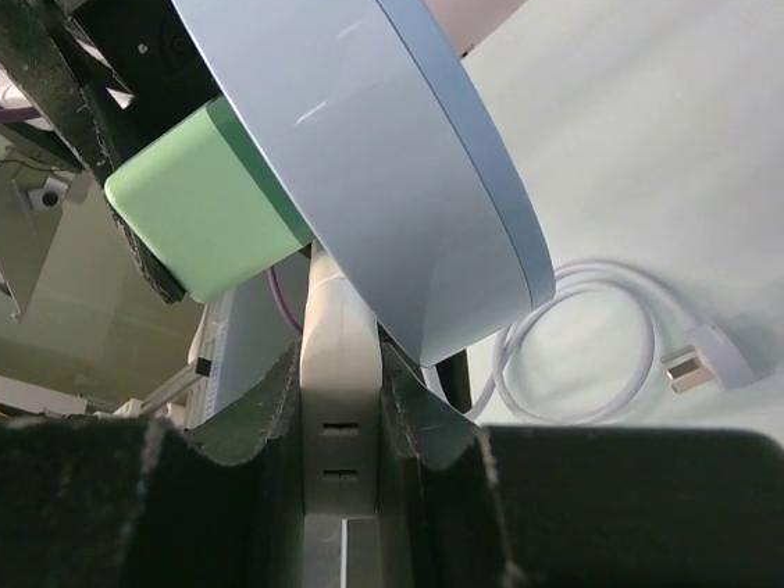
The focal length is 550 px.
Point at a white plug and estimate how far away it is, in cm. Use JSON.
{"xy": [339, 494], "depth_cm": 12.1}
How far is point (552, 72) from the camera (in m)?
0.479
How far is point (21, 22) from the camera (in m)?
0.174
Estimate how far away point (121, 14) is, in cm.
20.0
